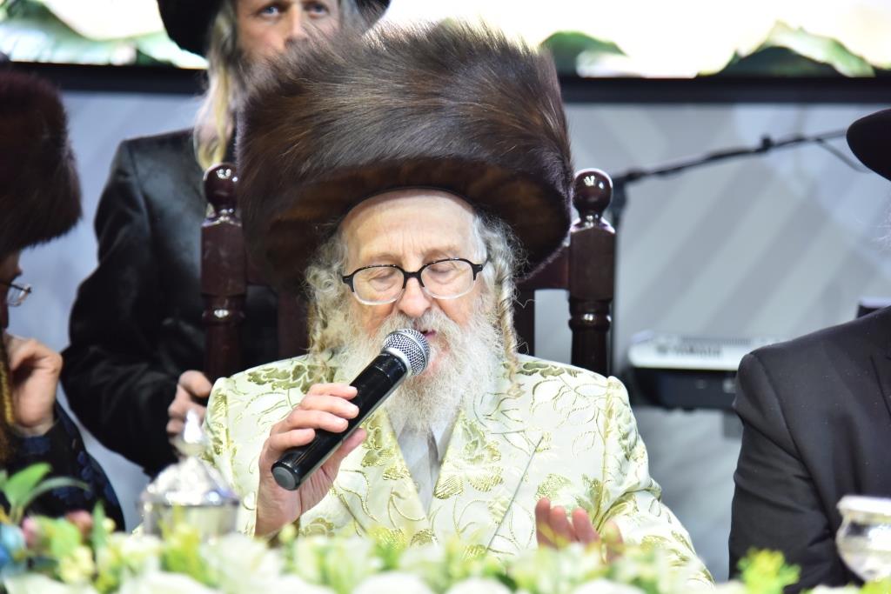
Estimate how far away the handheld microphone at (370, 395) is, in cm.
242.8
